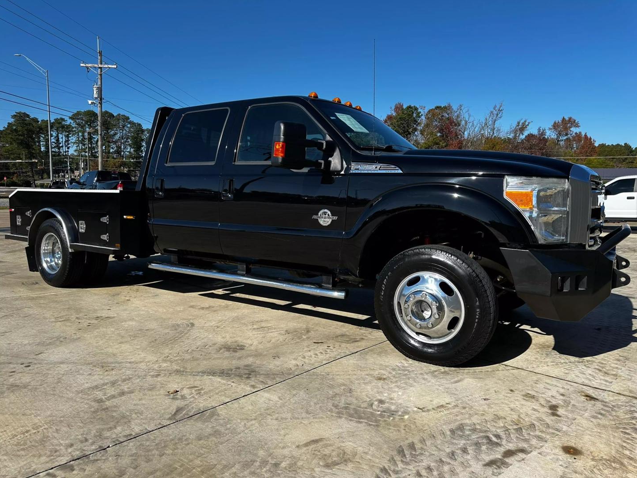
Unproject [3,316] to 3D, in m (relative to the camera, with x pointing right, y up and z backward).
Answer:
(-3.11, -0.77, -4.72)

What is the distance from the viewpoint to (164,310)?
5.05 meters

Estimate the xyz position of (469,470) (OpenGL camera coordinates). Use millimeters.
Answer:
(704, -1073, -2222)

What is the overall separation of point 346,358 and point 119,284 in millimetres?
3974

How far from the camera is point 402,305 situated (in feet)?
11.6

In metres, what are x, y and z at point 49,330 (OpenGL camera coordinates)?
(-2.41, -0.82, -4.28)

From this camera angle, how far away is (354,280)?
4028mm

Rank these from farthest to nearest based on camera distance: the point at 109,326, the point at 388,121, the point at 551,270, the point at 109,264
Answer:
1. the point at 388,121
2. the point at 109,264
3. the point at 109,326
4. the point at 551,270

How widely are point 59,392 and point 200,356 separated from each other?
98cm

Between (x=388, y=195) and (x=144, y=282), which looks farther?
(x=144, y=282)

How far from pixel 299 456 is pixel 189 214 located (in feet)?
10.4

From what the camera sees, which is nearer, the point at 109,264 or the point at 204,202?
the point at 204,202

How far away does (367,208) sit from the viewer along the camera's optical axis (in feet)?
12.2

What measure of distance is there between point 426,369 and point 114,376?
2.18 metres

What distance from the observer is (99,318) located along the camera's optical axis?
15.5 ft

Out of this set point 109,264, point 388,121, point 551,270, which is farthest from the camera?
point 388,121

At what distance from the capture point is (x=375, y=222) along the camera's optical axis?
3690mm

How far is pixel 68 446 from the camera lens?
2402 mm

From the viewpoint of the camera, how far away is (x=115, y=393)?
9.93ft

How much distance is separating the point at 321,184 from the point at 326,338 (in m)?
1.33

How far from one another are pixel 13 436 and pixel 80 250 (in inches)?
137

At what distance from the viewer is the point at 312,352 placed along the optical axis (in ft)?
12.5

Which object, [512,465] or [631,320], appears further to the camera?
[631,320]
